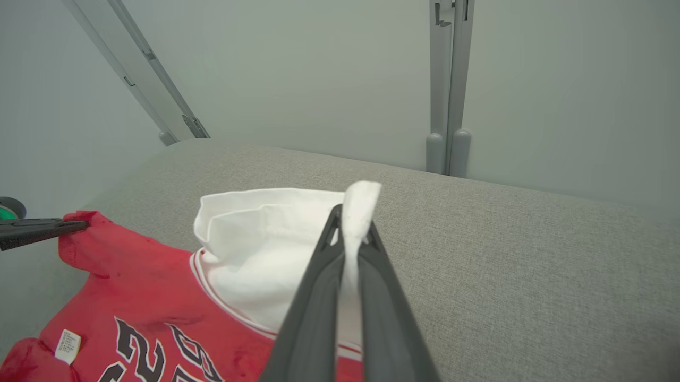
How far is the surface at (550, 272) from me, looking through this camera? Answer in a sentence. The z-distance from the camera to the surface at (550, 272) is 8.7 inches.
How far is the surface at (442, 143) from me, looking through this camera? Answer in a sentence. The z-distance from the camera to the surface at (442, 143) is 24.0 inches.
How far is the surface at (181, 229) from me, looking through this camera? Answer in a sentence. The z-distance from the camera to the surface at (181, 229) is 14.6 inches.
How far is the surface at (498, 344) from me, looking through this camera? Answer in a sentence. The z-distance from the camera to the surface at (498, 344) is 7.6 inches.
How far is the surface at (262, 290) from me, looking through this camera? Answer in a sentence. The z-distance from the camera to the surface at (262, 290) is 5.3 inches.
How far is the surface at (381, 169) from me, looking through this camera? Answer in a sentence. The z-distance from the camera to the surface at (381, 169) is 15.1 inches.
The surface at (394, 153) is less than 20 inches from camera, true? No
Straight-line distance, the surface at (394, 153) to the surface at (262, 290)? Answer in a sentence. Taking depth into account, the surface at (394, 153) and the surface at (262, 290) are 24.5 inches apart.
